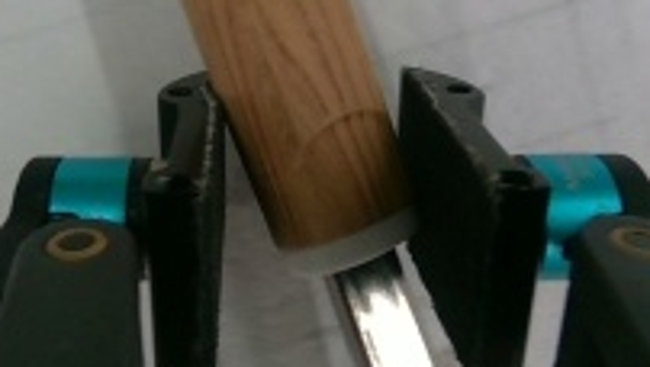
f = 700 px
Point to a metal shaft. Don't guess: give "n/a" if it isn't shown. (387, 362)
What depth would a depth sensor at the camera report for pixel (542, 365)? Reply in plain English. In this image, the depth of pixel (542, 365) is roughly 120 mm.
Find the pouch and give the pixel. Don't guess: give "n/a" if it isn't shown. n/a
For this image, determine the depth of pixel (419, 333). Reply in plain English. The camera sees pixel (419, 333) at a depth of 100 mm.
